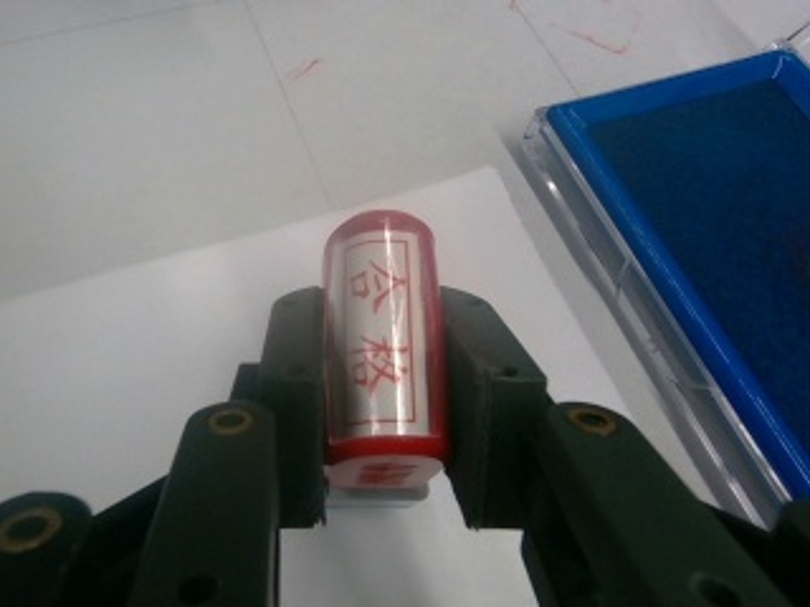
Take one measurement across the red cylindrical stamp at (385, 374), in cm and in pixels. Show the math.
True size ≈ 4.7 cm
Opposite edges: (382, 210), (388, 489)
Size in pixels = √((388 - 382)² + (489 - 210)²) = 279 px
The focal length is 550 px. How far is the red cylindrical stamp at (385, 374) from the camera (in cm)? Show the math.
Distance from the camera = focal length × true size / size in pixels = 550 × 4.7 / 279 = 9.3 cm
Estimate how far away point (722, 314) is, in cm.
13.1
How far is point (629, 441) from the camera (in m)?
0.065
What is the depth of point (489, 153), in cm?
16.8
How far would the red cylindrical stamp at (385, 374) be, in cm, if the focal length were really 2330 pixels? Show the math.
Distance from the camera = focal length × true size / size in pixels = 2330 × 4.7 / 279 = 39.3 cm
